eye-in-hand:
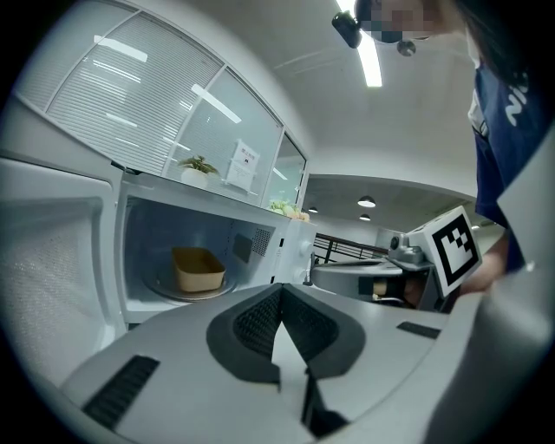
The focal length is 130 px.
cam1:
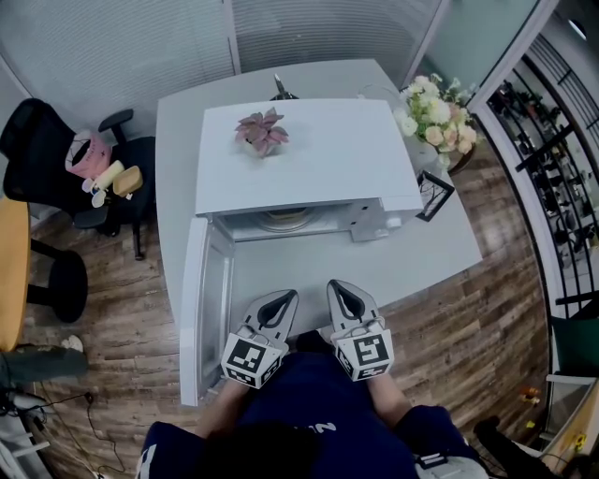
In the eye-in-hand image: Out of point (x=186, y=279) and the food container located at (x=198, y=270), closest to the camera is point (x=186, y=279).
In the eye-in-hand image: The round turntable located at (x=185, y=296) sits 0.20 m from the camera.
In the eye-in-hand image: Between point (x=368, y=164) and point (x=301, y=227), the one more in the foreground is point (x=301, y=227).
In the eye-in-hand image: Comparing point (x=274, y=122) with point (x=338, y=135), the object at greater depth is point (x=338, y=135).
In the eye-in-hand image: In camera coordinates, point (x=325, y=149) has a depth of 2.42 m.
